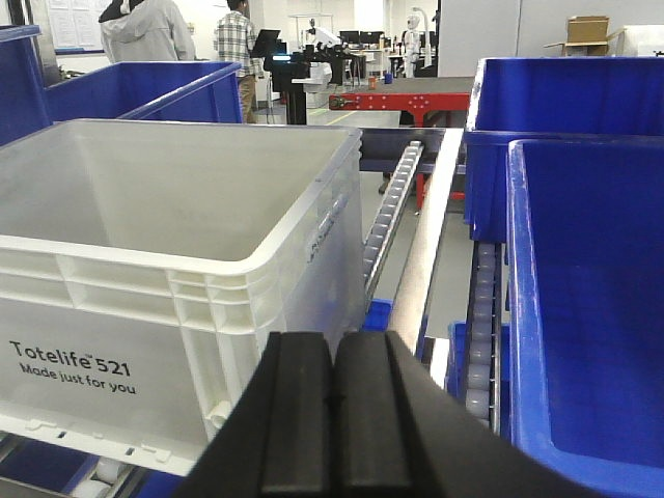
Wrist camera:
Give me the range from the camera to the spot at (440, 238). Answer: 739 mm.
Work out which of the spot at (410, 175) and the spot at (265, 314) is closer to the camera. Answer: The spot at (265, 314).
Distance of the spot at (657, 156) from the lens? Answer: 604 mm.
how far away is the spot at (300, 385) from the camera in this shot Answer: 92 mm.
From the camera's point of view, which is nearer: the spot at (237, 97) or the spot at (540, 63)? Answer: The spot at (540, 63).
Distance of the spot at (410, 175) relative to the spot at (540, 63)? Answer: 338 mm.
